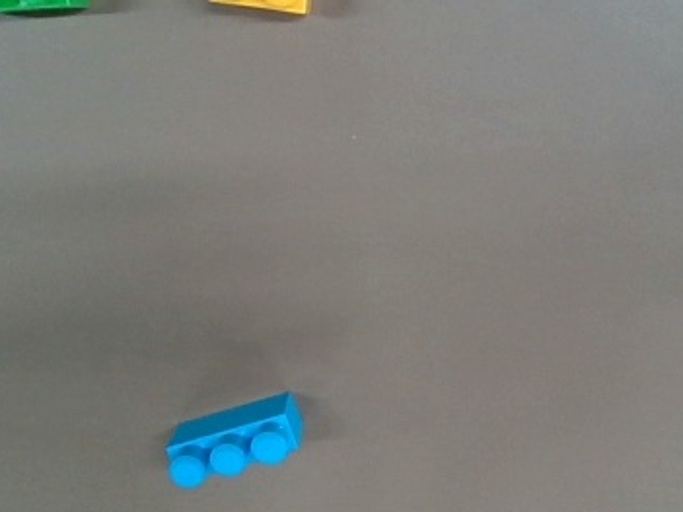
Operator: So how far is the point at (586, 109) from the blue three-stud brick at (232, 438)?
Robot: Around 35.2 centimetres.
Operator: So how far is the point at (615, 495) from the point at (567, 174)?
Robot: Around 28.1 centimetres.
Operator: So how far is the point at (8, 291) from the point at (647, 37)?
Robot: Around 50.1 centimetres.
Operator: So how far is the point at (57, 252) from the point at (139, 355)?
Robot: Around 9.8 centimetres.
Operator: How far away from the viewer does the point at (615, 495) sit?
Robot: Somewhere near 62.0 centimetres.
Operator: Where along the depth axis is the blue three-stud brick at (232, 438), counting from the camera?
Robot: Its depth is about 56.4 centimetres.
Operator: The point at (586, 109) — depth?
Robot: About 53.0 centimetres from the camera.
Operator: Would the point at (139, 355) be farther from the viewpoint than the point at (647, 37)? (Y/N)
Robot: Y
